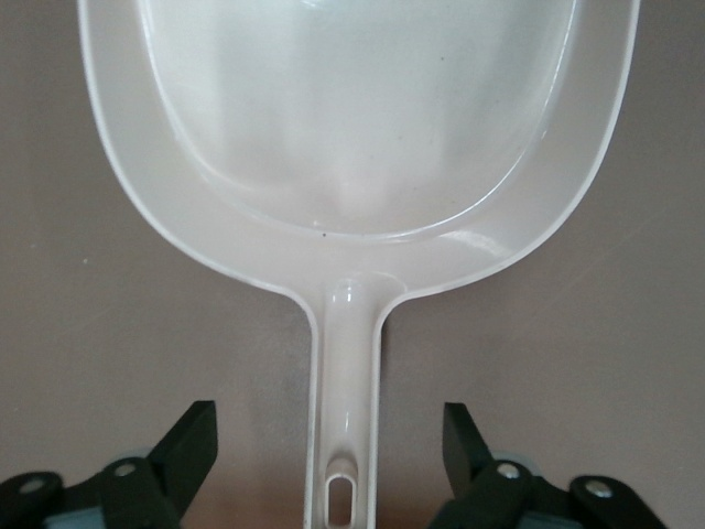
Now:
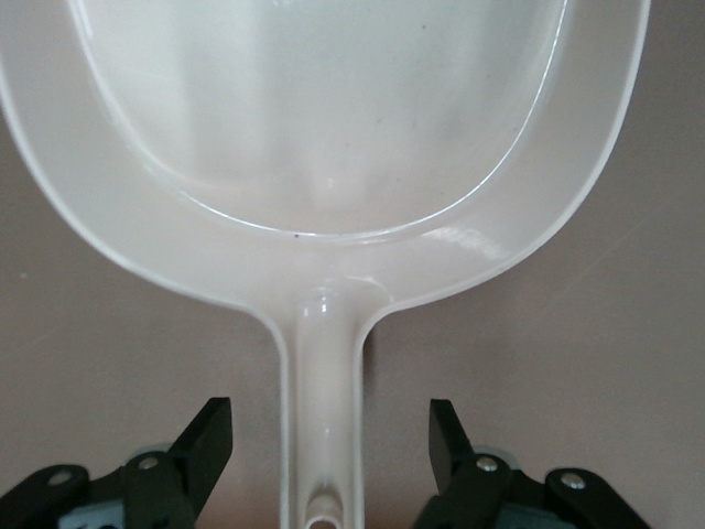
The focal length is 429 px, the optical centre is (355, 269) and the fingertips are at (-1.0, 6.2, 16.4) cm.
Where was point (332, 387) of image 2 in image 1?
[353, 364]
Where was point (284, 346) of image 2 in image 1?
[316, 325]
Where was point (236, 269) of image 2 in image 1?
[275, 260]
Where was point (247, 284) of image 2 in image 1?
[285, 273]
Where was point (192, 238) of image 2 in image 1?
[237, 233]
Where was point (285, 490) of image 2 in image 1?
[311, 448]
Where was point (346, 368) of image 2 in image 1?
[366, 347]
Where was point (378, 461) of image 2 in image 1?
[387, 442]
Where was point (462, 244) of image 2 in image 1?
[469, 245]
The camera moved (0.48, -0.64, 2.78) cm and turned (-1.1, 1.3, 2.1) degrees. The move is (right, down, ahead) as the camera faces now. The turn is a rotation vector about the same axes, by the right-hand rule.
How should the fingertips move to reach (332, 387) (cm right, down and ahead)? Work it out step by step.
Same point in image 1: (353, 364)
Lens distortion: small
With the camera's turn undone = (353, 364) rotated by (1.1, -1.3, -2.1) degrees = (347, 356)
Disparity in y = 356 - 387 = -31 px
Pixels from centre = 356 - 269 = 87 px
Depth = (focal length × move down - pixels from centre × move ahead) / disparity = (429 × (-0.64) - 87 × 2.78) / (-31) = (-274.56 - 241.86) / (-31) = -516.42 / (-31) = 16.7 cm
Right of the camera = (x - centre x) × depth / focal length = (332 - 355) × 16.7 / 429 = -0.9 cm
Down from the camera = (y - centre y) × depth / focal length = (387 - 269) × 16.7 / 429 = 4.6 cm
Offset = (right, down, depth) - fingertips = (-0.9, 4.6, 16.7) - (-1.0, 6.2, 16.4) = (0.1, -1.6, 0.3) cm
Would the fingertips close on that exact spot? maybe
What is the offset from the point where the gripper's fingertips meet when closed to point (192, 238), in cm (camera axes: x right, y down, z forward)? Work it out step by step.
Same point in image 1: (237, 233)
Lens distortion: small
With the camera's turn undone = (237, 233) rotated by (1.1, -1.3, -2.1) degrees = (225, 229)
Disparity in x = 225 - 192 = 33 px
Pixels from centre = 225 - 355 = -130 px
Depth = (focal length × move right - pixels from centre × move ahead) / disparity = (429 × 0.48 - (-130) × 2.78) / 33 = (205.92 - (-361.4)) / 33 = 567.32 / 33 = 17.2 cm
Right of the camera = (x - centre x) × depth / focal length = (192 - 355) × 17.2 / 429 = -6.5 cm
Down from the camera = (y - centre y) × depth / focal length = (238 - 269) × 17.2 / 429 = -1.2 cm
Offset = (right, down, depth) - fingertips = (-6.5, -1.2, 17.2) - (-1.0, 6.2, 16.4) = (-5.5, -7.4, 0.8) cm
Would the fingertips close on that exact spot? no
